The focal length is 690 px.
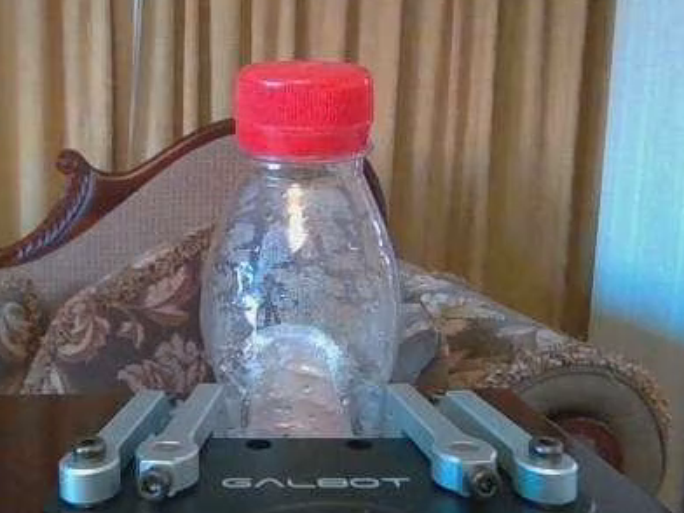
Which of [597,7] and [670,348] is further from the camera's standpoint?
[597,7]

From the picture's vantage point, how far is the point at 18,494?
394 mm

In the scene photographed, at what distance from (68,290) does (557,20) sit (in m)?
1.91

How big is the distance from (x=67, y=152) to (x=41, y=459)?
133.0cm

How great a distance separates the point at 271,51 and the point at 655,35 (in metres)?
1.10

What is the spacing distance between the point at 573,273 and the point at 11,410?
235.7cm

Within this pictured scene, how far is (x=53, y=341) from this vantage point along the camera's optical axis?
4.547 ft

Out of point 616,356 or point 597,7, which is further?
point 597,7

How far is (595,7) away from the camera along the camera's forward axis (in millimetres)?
2447

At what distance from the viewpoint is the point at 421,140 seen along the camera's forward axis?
2.42 meters

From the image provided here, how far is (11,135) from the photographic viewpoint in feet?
6.66

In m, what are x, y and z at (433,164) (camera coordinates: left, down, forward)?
(-0.317, -0.327, 2.465)

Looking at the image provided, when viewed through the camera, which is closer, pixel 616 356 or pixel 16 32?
pixel 616 356

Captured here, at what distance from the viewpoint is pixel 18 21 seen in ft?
6.45

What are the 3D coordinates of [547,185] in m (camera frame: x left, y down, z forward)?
(-0.725, -0.257, 2.539)

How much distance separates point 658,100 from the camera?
1888 mm

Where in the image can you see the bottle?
(300,290)

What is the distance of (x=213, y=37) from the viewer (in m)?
2.16
